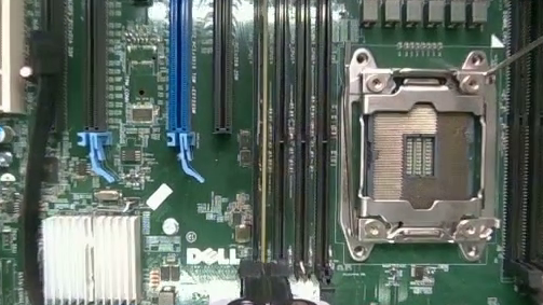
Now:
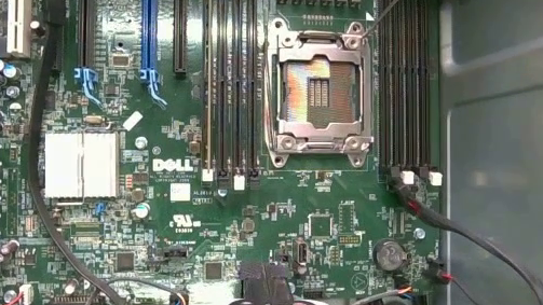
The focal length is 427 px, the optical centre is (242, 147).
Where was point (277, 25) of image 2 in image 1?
[361, 59]
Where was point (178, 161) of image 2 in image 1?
[221, 251]
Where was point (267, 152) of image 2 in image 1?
[343, 239]
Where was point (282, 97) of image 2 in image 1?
[366, 164]
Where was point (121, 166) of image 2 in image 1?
[144, 257]
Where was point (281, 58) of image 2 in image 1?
[366, 109]
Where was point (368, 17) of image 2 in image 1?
[495, 43]
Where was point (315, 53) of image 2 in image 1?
[416, 100]
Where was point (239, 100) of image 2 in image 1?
[304, 168]
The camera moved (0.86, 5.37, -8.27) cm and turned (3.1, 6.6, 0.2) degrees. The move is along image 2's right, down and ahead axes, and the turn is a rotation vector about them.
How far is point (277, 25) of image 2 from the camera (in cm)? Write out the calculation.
Match in image 1: (361, 59)
Lens distortion: small
Corrected for the turn = (361, 59) rotated by (-3.1, -6.6, -0.2) degrees = (308, 84)
Shift in y = 84 - 25 = 59 px
Pixels from centre = 84 - 147 = -63 px
Depth = (focal length * move down - pixels from centre * move ahead) / shift = (427 * 5.37 - (-63) * (-8.27)) / 59 = (2292.99 - 521.01) / 59 = 1771.98 / 59 = 30.0 cm
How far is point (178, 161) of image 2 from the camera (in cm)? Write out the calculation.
Match in image 1: (221, 251)
Lens distortion: small
Corrected for the turn = (221, 251) rotated by (-3.1, -6.6, -0.2) degrees = (171, 277)
Shift in y = 277 - 161 = 116 px
Pixels from centre = 277 - 147 = 130 px
Depth = (focal length * move down - pixels from centre * move ahead) / shift = (427 * 5.37 - 130 * (-8.27)) / 116 = (2292.99 - (-1075.1)) / 116 = 3368.09 / 116 = 29.0 cm
